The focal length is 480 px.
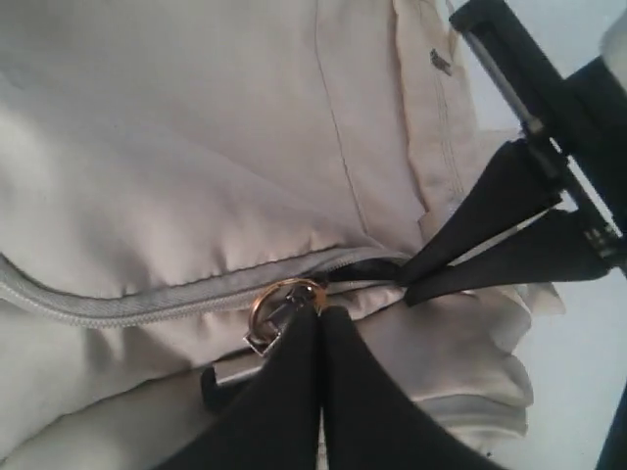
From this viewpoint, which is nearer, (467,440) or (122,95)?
(467,440)

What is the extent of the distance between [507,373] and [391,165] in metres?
0.17

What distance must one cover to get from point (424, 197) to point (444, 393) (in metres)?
0.17

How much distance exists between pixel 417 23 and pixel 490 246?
0.801 feet

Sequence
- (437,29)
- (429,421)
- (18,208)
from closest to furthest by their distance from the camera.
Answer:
(429,421), (18,208), (437,29)

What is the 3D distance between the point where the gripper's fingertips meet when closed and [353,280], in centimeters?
8.5

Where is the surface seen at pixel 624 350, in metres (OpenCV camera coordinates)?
(0.249, 0.109, 0.388)

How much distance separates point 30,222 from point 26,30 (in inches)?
4.63

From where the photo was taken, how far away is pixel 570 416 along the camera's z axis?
355 mm

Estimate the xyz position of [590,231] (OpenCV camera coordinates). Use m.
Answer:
(0.094, 0.006, 0.164)

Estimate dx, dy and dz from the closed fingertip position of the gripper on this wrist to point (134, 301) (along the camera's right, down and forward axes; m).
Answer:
(-0.064, -0.001, 0.052)

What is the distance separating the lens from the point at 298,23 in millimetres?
315

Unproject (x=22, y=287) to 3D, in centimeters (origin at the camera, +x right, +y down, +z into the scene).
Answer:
(-9.5, 2.4, 16.0)

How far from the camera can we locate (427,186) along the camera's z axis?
328mm

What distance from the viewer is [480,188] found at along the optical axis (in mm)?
178

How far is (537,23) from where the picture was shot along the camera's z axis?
52.9cm

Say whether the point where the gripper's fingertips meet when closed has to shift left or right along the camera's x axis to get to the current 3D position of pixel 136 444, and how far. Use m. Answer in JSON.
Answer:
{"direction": "left", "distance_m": 0.062}

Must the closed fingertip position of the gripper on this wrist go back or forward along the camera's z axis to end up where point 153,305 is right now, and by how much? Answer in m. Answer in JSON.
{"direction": "forward", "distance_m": 0.054}

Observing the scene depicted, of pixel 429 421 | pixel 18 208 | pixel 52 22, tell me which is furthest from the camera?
pixel 52 22

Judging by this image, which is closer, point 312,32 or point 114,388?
point 114,388

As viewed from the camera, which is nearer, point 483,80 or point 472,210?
point 472,210

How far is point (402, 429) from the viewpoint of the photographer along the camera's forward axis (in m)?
0.07

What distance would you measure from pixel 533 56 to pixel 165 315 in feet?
0.52

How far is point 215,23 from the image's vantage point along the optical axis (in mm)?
282

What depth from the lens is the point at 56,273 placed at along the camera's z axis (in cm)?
16.6

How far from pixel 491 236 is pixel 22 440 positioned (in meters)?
0.18

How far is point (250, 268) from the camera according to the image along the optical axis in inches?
7.46
